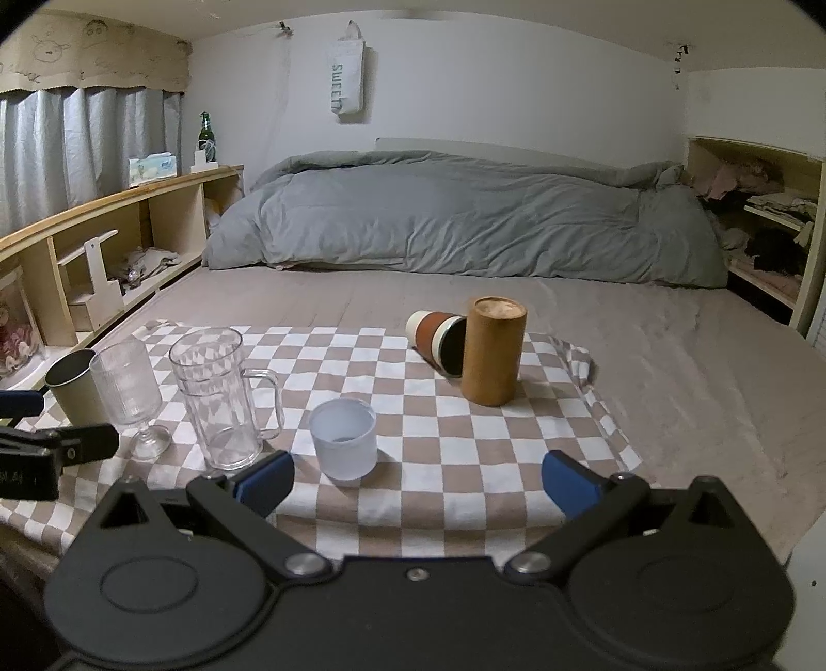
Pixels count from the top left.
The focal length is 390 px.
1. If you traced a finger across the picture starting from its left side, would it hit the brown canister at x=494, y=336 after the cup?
yes
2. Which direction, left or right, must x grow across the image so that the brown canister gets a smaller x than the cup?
left
